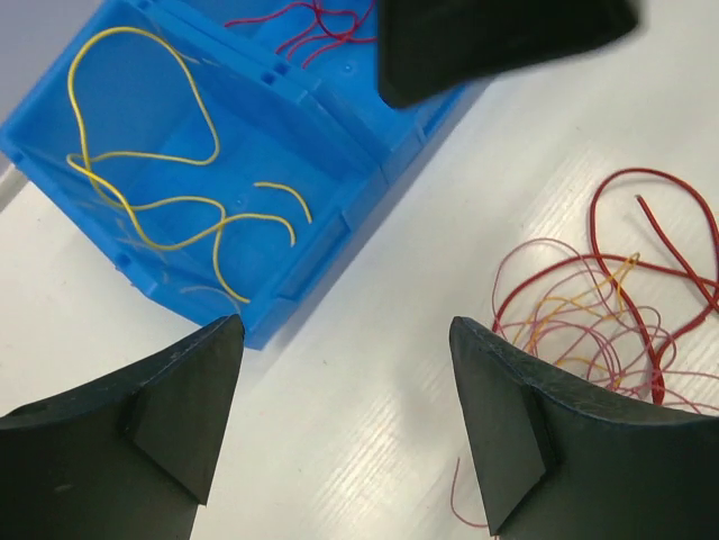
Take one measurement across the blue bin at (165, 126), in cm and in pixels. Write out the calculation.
Actual span ≈ 25.0 cm
Opposite edges: (60, 56), (324, 272)
Span in the image = √((324 − 60)² + (272 − 56)²) = 341 px
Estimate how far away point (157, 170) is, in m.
0.407
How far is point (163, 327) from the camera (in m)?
0.369
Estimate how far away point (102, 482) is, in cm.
7.1
